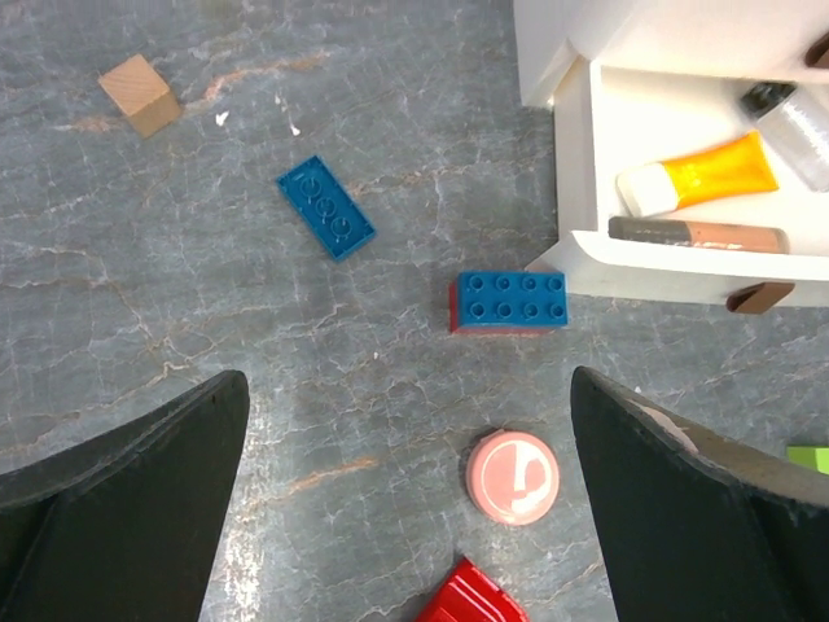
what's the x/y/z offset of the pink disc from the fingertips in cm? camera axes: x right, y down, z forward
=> (6.1, 7.3, 18.4)
